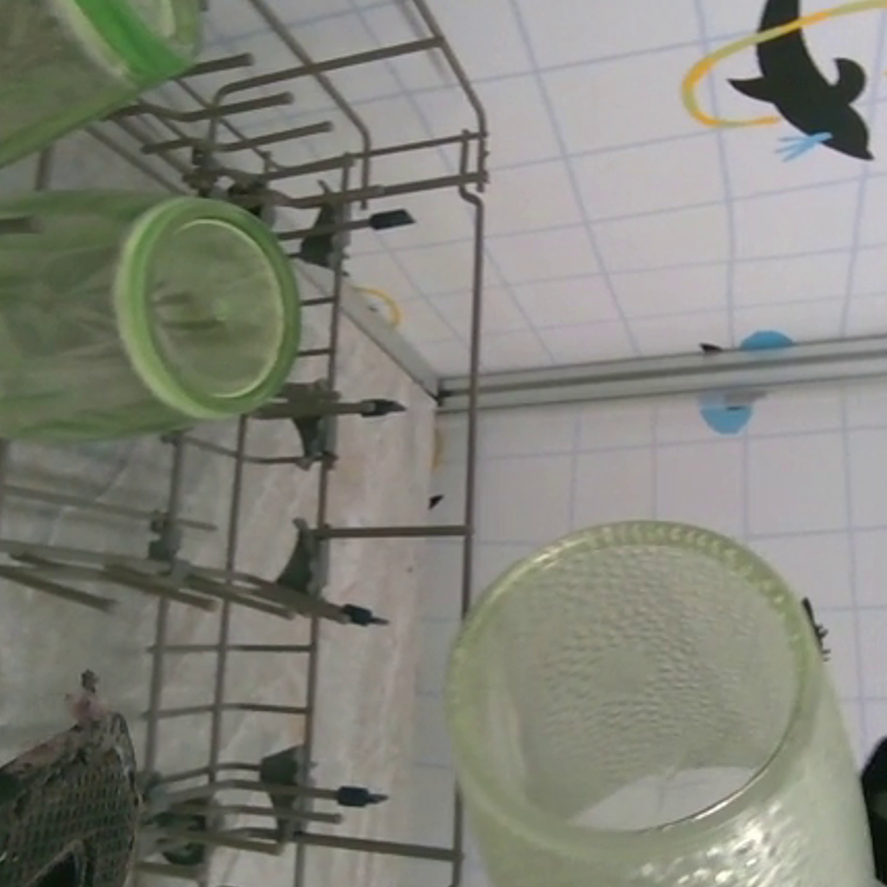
> Suppose someone nudged the shorter green tumbler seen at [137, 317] farther from the gripper. In the camera's view, would it shift right or left?
Left
> If I push the dish rack seen at [189, 139] from its left side, will it move away from the centre or toward the centre of the photo?
Toward the centre
